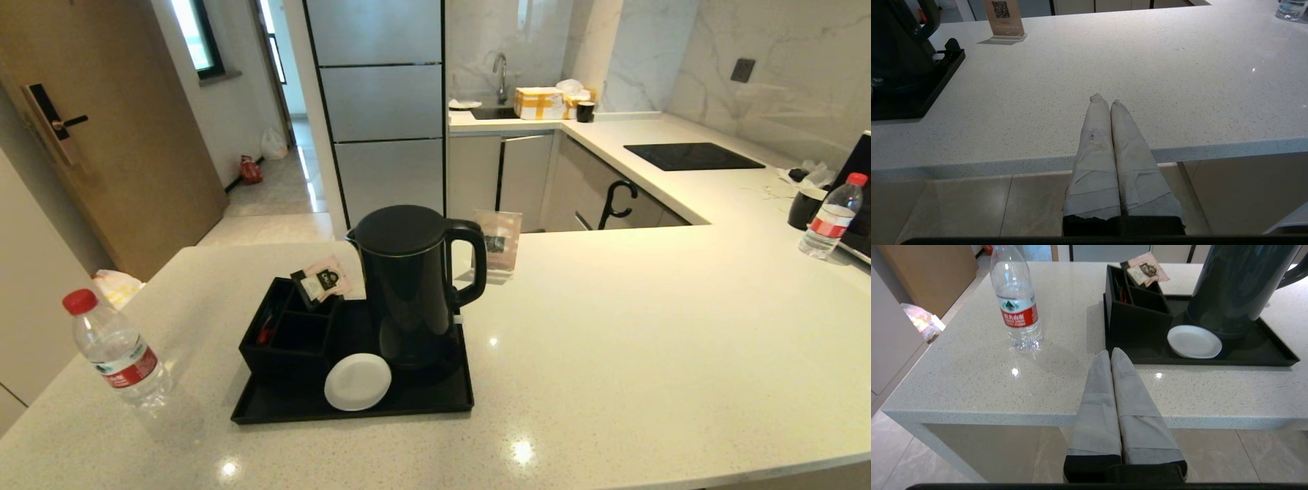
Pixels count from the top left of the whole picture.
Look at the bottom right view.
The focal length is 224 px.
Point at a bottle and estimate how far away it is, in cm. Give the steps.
Position in the image: (1017, 303)
Endpoints: (998, 300), (1034, 293)
Size in pixels = sqrt((1034 - 998)^2 + (300 - 293)^2) = 37 px
Physical size: about 5.8 cm
Depth = focal length * physical size / size in pixels = 224 * 5.8 / 37 = 35.1 cm
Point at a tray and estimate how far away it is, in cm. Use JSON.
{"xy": [1212, 360], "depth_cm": 41.2}
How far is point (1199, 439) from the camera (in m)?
1.324
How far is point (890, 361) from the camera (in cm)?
147.6
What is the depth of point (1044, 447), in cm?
124.2
